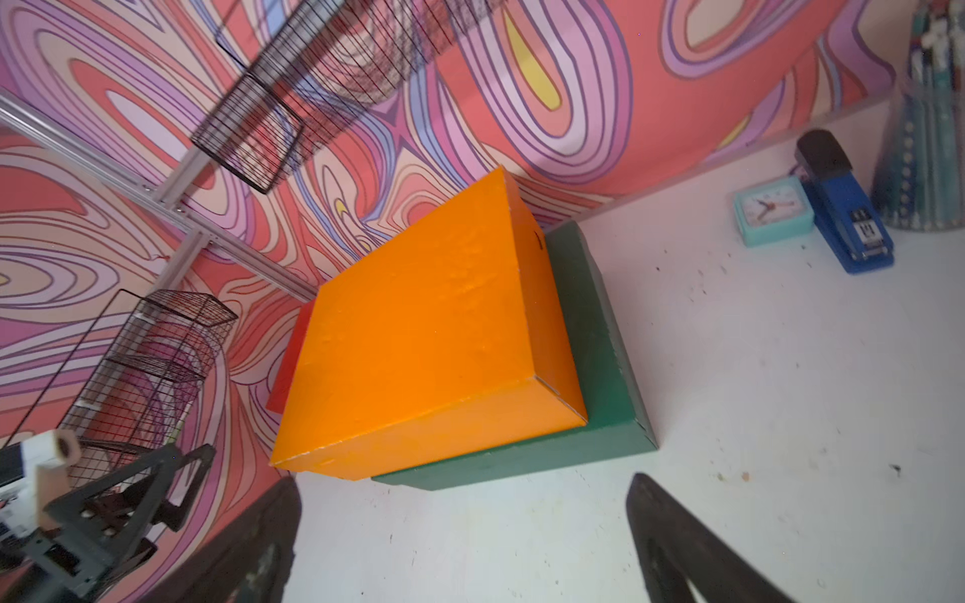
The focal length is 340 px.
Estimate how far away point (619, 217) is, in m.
0.547
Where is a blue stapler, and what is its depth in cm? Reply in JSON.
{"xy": [841, 204], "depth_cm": 34.5}
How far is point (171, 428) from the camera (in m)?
0.637
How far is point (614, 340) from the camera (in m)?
0.359
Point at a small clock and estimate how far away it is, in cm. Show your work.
Position in the image: (773, 209)
Endpoints: (765, 182), (781, 239)
Size in the image = √((781 - 765)² + (239 - 182)²) = 59 px
Physical size ≈ 6.9 cm
Distance = focal length · physical size / size in the image = 340 · 6.9 / 59 = 39.8 cm
